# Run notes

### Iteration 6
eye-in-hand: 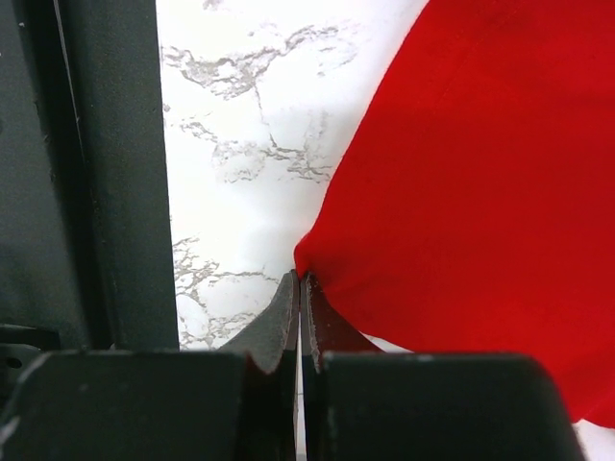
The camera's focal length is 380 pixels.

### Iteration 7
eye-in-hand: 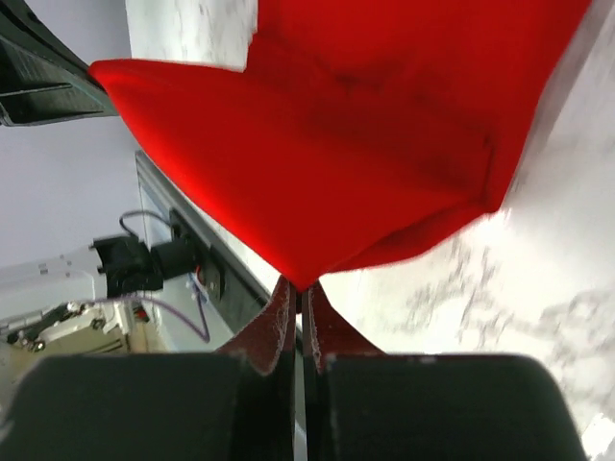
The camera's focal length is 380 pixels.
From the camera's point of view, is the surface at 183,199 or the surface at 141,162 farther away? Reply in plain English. That's the surface at 141,162.
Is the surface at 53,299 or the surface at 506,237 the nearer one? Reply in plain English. The surface at 506,237 is nearer the lens.
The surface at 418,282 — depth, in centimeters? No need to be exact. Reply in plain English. 26 centimeters, roughly.
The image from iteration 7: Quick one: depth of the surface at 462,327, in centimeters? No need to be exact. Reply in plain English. Depth: 24 centimeters.
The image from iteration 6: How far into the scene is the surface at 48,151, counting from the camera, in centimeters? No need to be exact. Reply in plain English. I'd estimate 13 centimeters.
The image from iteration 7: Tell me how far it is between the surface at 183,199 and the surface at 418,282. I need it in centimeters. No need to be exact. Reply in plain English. Roughly 47 centimeters.
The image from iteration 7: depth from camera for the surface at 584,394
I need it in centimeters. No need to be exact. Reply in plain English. About 19 centimeters from the camera.
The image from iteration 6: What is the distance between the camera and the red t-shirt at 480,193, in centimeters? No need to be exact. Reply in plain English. It's about 13 centimeters away.
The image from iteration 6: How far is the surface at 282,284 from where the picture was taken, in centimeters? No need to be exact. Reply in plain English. Maybe 13 centimeters.
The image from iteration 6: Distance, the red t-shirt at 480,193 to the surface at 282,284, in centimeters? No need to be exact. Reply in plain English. It's about 8 centimeters.
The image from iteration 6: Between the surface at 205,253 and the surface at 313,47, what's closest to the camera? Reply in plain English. Looks like the surface at 313,47.
